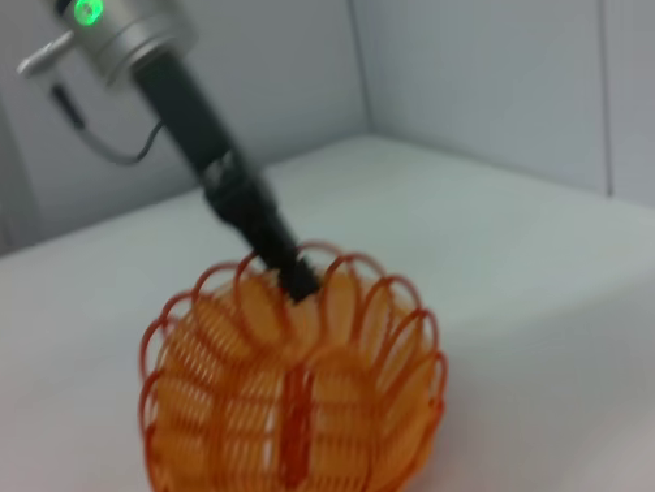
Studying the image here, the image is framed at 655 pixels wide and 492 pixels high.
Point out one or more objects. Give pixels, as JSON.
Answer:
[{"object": "basket", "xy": [292, 422]}]

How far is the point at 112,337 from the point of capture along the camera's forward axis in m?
0.58

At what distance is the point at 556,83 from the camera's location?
633 mm

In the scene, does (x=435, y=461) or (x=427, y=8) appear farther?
(x=427, y=8)

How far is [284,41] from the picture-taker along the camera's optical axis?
0.87 m

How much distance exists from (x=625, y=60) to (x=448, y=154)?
26.6cm

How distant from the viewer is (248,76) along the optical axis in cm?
86.5

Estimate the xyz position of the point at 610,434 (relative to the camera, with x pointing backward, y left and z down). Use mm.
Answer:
(-372, -132, 88)

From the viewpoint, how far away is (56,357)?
565 millimetres

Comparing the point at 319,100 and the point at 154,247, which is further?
the point at 319,100

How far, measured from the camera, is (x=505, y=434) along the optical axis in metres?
0.39

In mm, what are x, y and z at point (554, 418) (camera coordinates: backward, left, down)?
(-390, -111, 85)

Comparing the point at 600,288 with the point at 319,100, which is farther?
the point at 319,100

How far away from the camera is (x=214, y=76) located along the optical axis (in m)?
0.85

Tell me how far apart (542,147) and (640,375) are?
31.1 cm

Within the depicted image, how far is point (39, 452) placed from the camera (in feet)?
1.50

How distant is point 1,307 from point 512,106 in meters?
0.47

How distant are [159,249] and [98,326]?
141 millimetres
